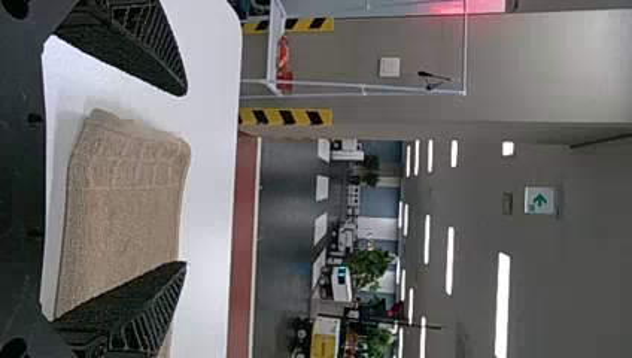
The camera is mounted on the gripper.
What distance separates the point at (582, 221) from the point at (580, 302)? [inches] Roughly is fine.
24 inches
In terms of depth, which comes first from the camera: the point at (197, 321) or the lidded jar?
no lidded jar in this image
Find the towel. Give the pixel, then the depth in inches.
(122, 202), 13 inches
Find the distance between the point at (207, 164) and the camera. [inches] Roughly is fine.
20 inches
